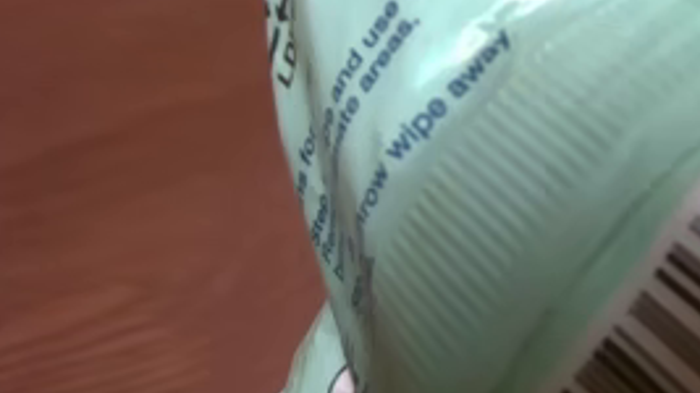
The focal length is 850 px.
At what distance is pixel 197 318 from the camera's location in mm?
449

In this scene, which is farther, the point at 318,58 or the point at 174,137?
the point at 174,137

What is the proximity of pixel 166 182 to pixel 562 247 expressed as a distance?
0.425 m

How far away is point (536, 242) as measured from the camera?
0.071 m

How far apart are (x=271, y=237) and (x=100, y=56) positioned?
0.503ft

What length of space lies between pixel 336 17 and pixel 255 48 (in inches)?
15.96

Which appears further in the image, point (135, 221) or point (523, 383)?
point (135, 221)

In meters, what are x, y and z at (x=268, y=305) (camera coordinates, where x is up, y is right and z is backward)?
(-0.054, -0.038, -0.438)

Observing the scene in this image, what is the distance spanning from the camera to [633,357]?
64mm

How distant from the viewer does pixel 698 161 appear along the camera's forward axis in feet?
0.218

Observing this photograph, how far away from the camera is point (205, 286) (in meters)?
0.453

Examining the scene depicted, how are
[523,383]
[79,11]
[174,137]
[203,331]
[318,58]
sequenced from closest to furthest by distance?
[523,383] → [318,58] → [203,331] → [174,137] → [79,11]

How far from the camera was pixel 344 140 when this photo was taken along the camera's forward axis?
8.6 centimetres

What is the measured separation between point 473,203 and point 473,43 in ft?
0.052

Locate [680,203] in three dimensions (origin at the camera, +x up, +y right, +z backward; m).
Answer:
(0.000, 0.027, -0.066)

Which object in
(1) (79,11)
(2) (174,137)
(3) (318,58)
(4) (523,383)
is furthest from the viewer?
(1) (79,11)

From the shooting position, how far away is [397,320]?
77 millimetres

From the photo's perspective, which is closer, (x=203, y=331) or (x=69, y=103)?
(x=203, y=331)

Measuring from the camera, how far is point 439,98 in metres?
0.080

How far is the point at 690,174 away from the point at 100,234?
444 mm

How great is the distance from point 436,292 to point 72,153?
45.6 cm

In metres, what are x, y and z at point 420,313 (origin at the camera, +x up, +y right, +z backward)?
(-0.010, 0.006, -0.076)

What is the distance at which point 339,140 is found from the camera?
0.086 m
